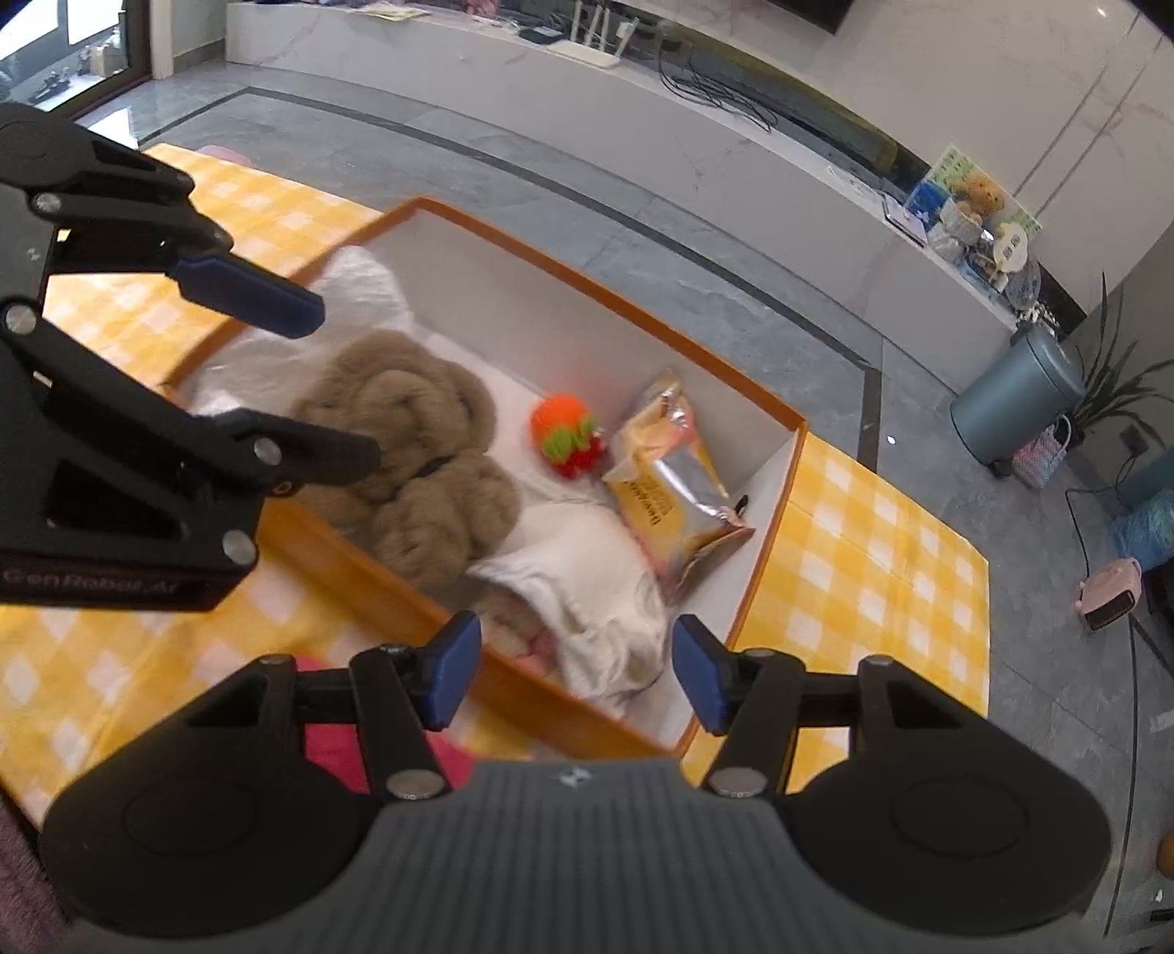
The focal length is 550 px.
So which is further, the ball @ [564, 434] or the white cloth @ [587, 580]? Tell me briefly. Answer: As for the ball @ [564, 434] and the white cloth @ [587, 580], the farther away is the ball.
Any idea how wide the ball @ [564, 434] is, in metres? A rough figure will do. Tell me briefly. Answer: The ball @ [564, 434] measures 0.04 m across.
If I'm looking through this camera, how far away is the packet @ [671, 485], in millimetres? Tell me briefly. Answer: Measured from the camera, the packet @ [671, 485] is 311 mm away.
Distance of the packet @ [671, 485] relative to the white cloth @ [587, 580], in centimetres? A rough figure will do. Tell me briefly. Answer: The distance from the white cloth @ [587, 580] to the packet @ [671, 485] is 8 cm.
